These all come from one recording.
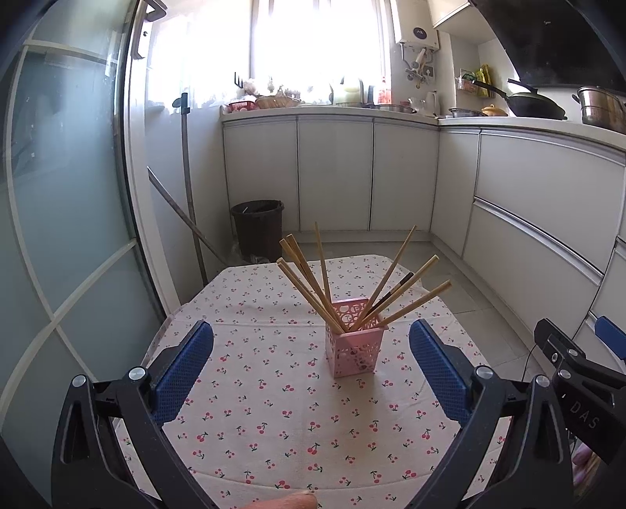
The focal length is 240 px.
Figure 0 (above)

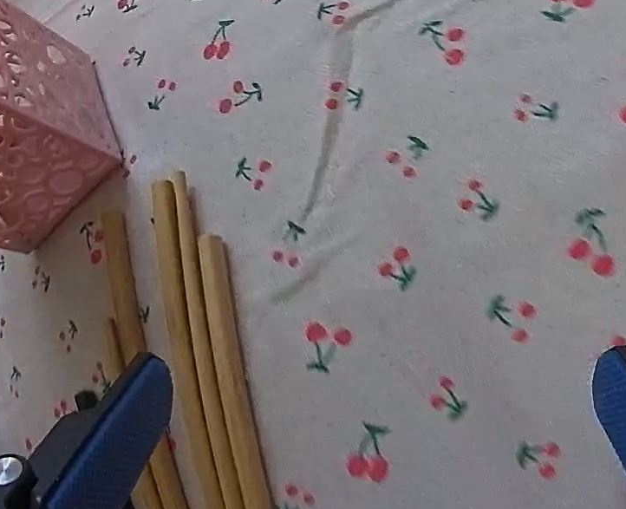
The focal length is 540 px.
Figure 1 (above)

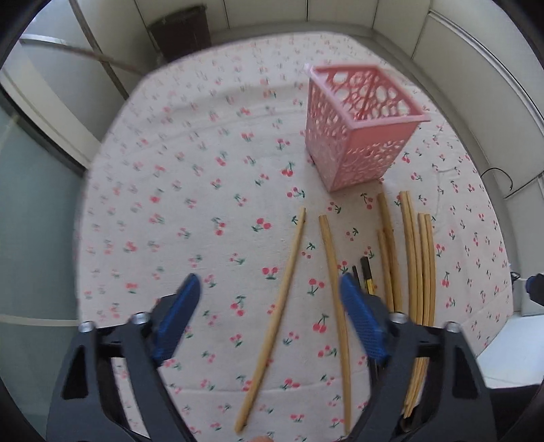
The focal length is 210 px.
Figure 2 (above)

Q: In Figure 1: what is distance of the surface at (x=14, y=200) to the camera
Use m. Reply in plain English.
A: From the lens, the surface at (x=14, y=200) is about 0.18 m away.
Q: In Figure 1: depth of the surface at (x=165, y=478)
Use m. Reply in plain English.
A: The estimated depth of the surface at (x=165, y=478) from the camera is 0.17 m.
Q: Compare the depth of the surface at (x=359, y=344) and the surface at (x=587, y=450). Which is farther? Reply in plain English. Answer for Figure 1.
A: When the surface at (x=359, y=344) and the surface at (x=587, y=450) are compared by camera distance, the farther is the surface at (x=359, y=344).
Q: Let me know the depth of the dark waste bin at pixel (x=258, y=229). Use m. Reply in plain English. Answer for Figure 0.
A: From where the picture was taken, the dark waste bin at pixel (x=258, y=229) is about 1.07 m away.
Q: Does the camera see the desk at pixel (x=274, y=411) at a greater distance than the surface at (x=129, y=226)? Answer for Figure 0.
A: no
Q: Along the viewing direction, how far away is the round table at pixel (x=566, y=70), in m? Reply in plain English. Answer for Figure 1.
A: The round table at pixel (x=566, y=70) sits 0.14 m from the camera.
